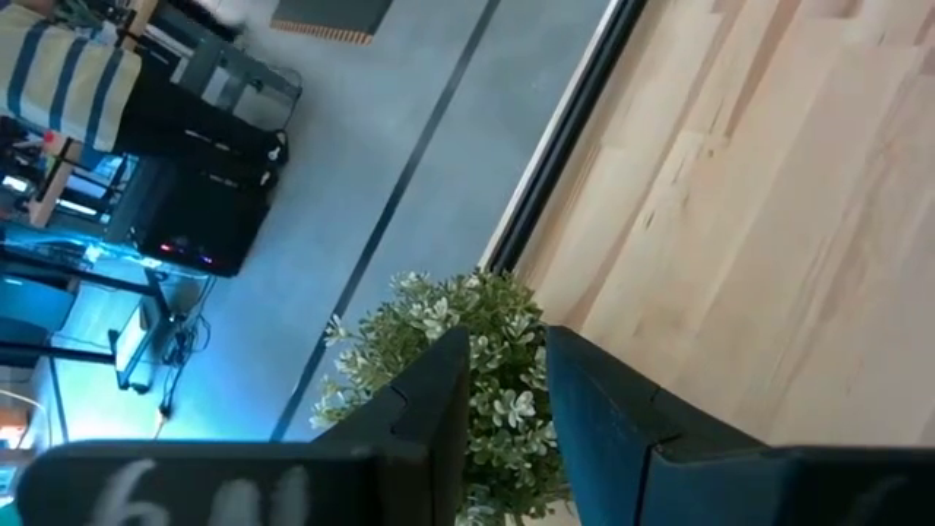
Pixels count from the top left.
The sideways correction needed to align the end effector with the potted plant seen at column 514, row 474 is 1 cm right.
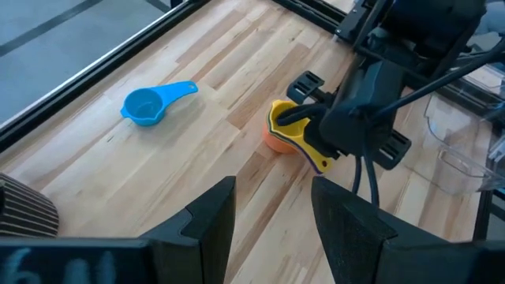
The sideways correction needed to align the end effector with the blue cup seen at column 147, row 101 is 20 cm left.
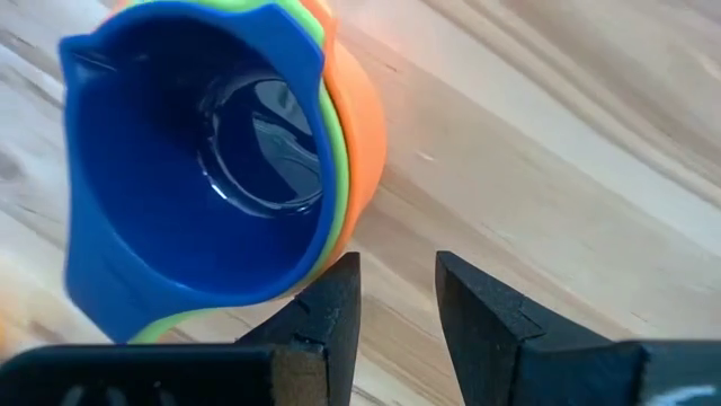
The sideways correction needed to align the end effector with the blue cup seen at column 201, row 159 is 7 cm left.
